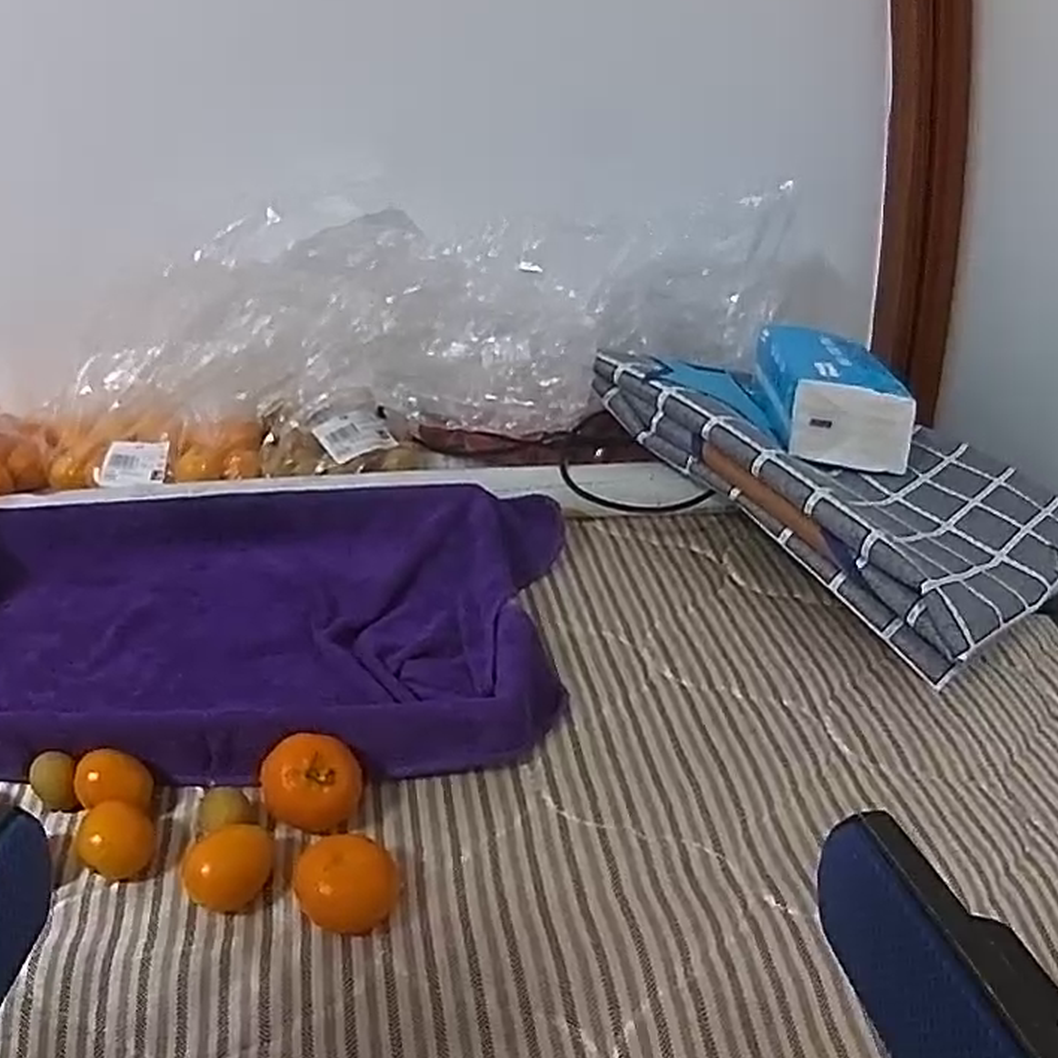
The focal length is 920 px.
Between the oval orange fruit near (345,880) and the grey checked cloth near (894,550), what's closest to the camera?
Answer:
oval orange fruit
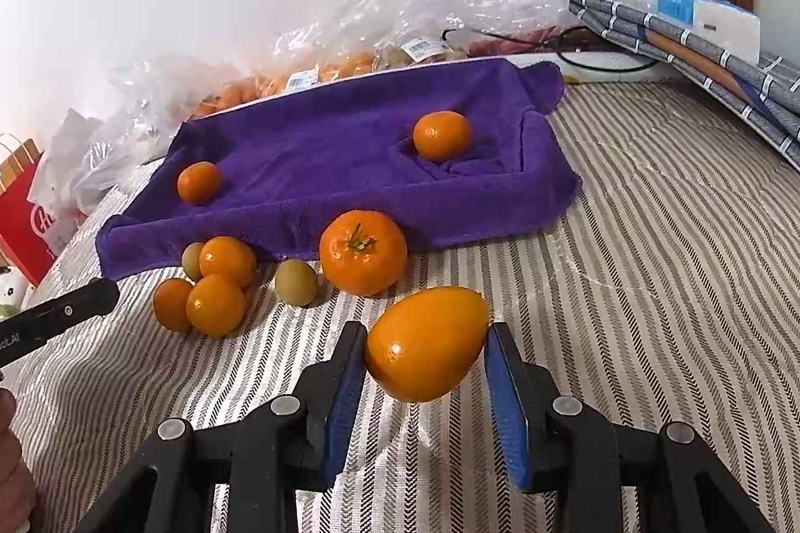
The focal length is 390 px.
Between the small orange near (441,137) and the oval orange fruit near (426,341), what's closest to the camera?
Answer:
oval orange fruit
